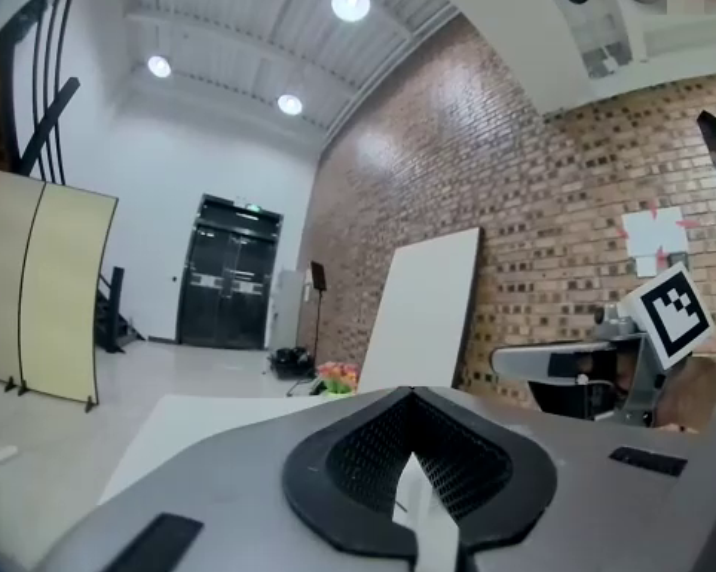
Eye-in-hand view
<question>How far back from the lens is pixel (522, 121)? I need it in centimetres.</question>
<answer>~107 centimetres</answer>
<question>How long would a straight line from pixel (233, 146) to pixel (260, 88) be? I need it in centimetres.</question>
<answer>~159 centimetres</answer>
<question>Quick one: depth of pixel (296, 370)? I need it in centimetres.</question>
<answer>~361 centimetres</answer>
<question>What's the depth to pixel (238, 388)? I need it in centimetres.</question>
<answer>~278 centimetres</answer>
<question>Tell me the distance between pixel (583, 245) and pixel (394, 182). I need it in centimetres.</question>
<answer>~202 centimetres</answer>
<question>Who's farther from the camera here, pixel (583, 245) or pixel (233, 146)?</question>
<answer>pixel (233, 146)</answer>
